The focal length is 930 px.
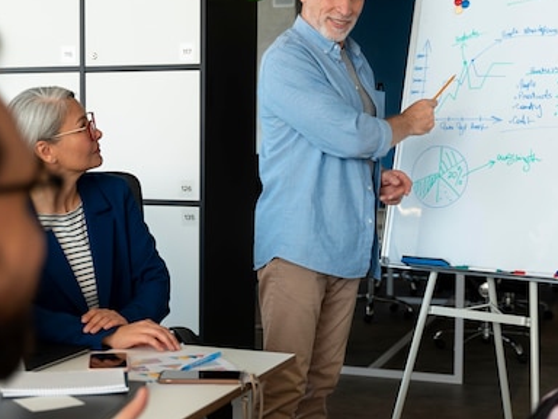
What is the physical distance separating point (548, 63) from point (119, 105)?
1907 mm

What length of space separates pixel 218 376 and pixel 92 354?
388 millimetres

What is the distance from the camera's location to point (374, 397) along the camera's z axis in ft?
14.8

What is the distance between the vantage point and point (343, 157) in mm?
2860

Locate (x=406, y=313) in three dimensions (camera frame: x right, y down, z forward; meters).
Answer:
(0.95, 0.78, 6.92)

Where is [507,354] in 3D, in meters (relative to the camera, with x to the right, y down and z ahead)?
(1.39, 0.88, 5.62)

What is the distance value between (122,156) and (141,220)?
4.62 ft

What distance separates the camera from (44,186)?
71cm

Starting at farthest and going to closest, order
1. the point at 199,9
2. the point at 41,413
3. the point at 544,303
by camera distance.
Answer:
the point at 544,303
the point at 199,9
the point at 41,413

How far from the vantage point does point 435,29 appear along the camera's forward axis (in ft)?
10.4

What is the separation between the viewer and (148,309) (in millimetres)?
2555

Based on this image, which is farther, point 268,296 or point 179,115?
point 179,115

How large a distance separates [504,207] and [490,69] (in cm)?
46

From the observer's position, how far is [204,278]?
12.6 feet

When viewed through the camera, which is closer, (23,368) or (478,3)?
(23,368)

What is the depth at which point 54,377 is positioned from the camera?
1.85m

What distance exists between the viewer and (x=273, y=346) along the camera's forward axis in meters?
2.87

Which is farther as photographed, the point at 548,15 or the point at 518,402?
the point at 518,402

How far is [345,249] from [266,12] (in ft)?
27.3

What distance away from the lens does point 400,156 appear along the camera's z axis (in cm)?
315

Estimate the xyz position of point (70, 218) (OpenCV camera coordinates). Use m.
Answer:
(-0.55, 0.03, 2.51)

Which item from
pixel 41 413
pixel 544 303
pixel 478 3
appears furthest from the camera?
pixel 544 303

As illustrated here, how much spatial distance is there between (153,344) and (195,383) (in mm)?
331
